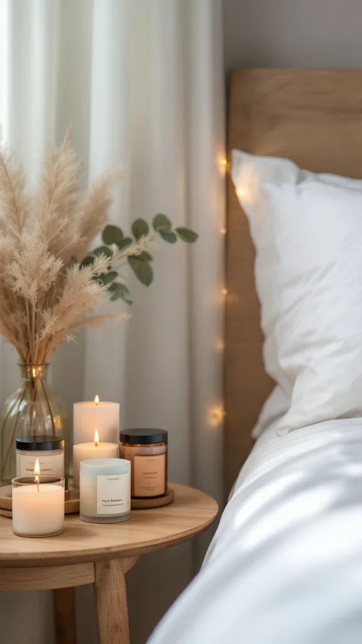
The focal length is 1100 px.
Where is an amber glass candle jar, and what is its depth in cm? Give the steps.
Pixel: (146, 461)
Endpoints: (140, 429), (152, 498)
Size in the image = √((152 − 140)² + (498 − 429)²) = 70 px
Actual size ≈ 10.4 cm
Distance from the camera = focal length × actual size / size in the image = 1100 × 10.4 / 70 = 163.4 cm
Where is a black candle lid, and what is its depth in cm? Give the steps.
Pixel: (40, 443)
Endpoints: (16, 444), (63, 443)
Size in the image = √((63 − 16)² + (444 − 443)²) = 47 px
Actual size ≈ 6.9 cm
Distance from the camera = focal length × actual size / size in the image = 1100 × 6.9 / 47 = 161.5 cm
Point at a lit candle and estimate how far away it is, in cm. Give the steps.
Pixel: (38, 505)
Endpoints: (37, 459), (37, 536)
Size in the image = 536 − 459 = 77 px
Actual size ≈ 10.4 cm
Distance from the camera = focal length × actual size / size in the image = 1100 × 10.4 / 77 = 148.6 cm
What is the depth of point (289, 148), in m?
2.042
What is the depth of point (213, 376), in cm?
201.7
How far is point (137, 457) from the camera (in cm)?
165.0
